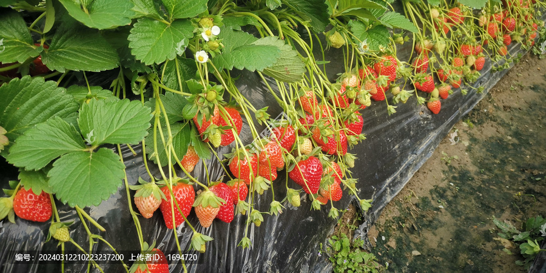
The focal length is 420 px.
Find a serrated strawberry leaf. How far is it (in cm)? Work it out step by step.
Pixel: (45, 144)
Opposite edges: (7, 159), (77, 131)
Size in pixels = √((77 − 7)² + (159 − 131)²) = 75 px
Real size ≈ 5.9 cm
Distance from the camera = focal length × real size ÷ size in pixels = 420 × 5.9 ÷ 75 = 33.0 cm
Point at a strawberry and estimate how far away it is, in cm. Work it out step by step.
Pixel: (182, 201)
Opposite edges: (167, 227), (185, 183)
Size in pixels = √((185 − 167)² + (227 − 183)²) = 48 px
Real size ≈ 4.7 cm
Distance from the camera = focal length × real size ÷ size in pixels = 420 × 4.7 ÷ 48 = 41.1 cm
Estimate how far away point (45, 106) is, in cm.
36.2
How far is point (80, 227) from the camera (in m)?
0.40
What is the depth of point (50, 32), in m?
0.39
